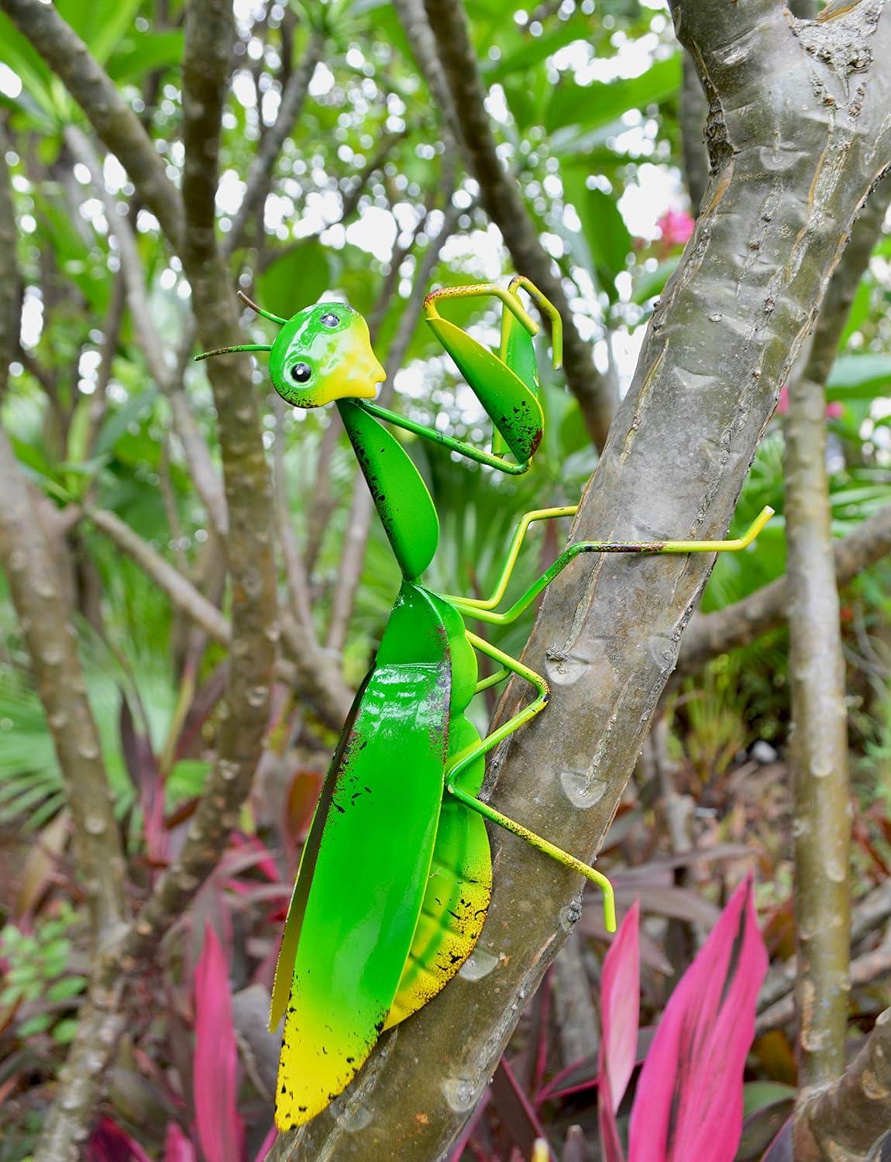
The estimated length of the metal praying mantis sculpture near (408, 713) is 36.0 cm.
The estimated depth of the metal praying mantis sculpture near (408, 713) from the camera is 49.9 cm.
